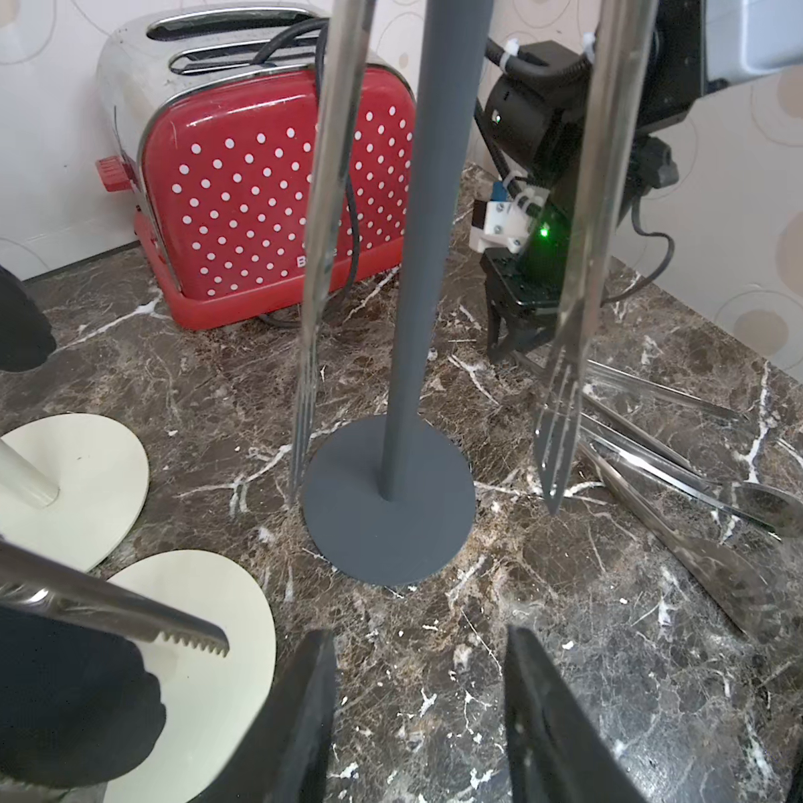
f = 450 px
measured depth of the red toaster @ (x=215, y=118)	0.320 meters
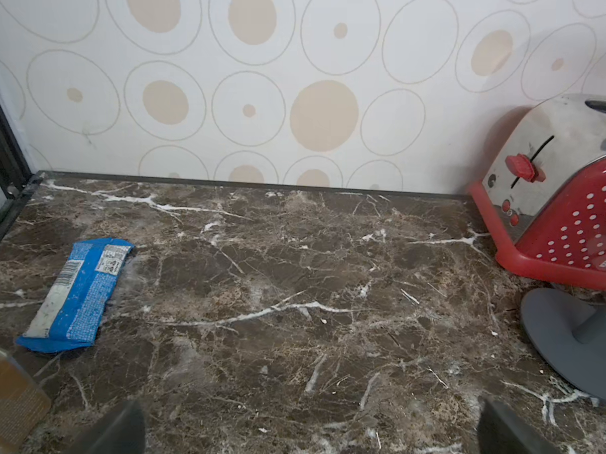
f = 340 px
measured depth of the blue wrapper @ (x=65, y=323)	0.313 meters
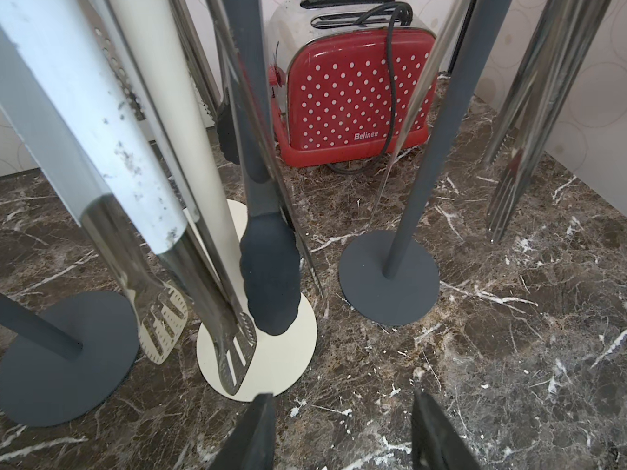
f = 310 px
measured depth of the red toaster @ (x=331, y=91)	0.446 meters
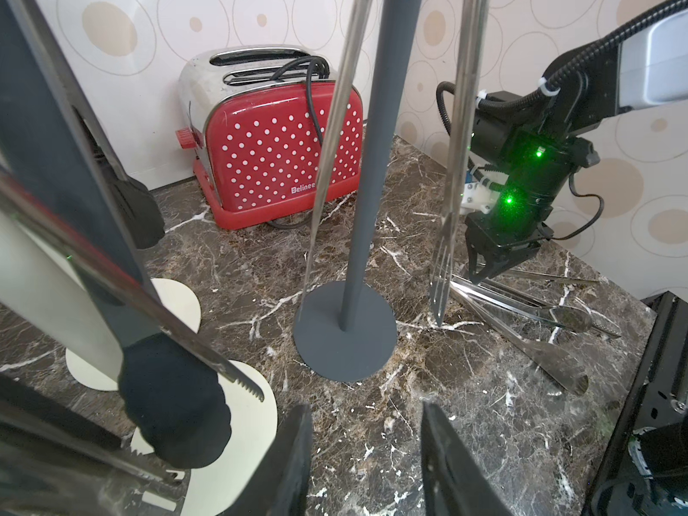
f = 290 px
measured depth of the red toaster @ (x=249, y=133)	0.378 meters
